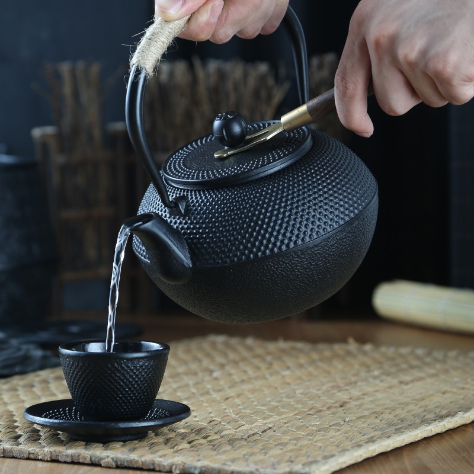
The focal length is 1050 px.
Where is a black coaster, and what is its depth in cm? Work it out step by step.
Position in the image: (103, 429)
Endpoints: (25, 419), (185, 418)
Size in the image = √((185 - 25)² + (419 - 418)²) = 160 px
True size ≈ 10.7 cm
Depth = focal length · true size / size in the image = 1050 · 10.7 / 160 = 70.2 cm
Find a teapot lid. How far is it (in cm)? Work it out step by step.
Position in the image: (236, 165)
Endpoints: (163, 173), (311, 144)
Size in the image = √((311 - 163)² + (173 - 144)²) = 151 px
True size ≈ 10.2 cm
Depth = focal length · true size / size in the image = 1050 · 10.2 / 151 = 70.9 cm
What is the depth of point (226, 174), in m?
0.695
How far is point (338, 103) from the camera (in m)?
0.694
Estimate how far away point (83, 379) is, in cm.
68.5
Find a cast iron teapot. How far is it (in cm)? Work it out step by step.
Position in the image: (252, 214)
Endpoints: (127, 221), (375, 207)
Size in the image = √((375 - 127)² + (221 - 207)²) = 248 px
True size ≈ 16.4 cm
Depth = focal length · true size / size in the image = 1050 · 16.4 / 248 = 69.4 cm
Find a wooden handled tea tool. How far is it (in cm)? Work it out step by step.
Position in the image: (291, 121)
Endpoints: (216, 157), (371, 82)
Size in the image = √((371 - 216)² + (157 - 82)²) = 172 px
True size ≈ 11.7 cm
Depth = focal length · true size / size in the image = 1050 · 11.7 / 172 = 71.4 cm
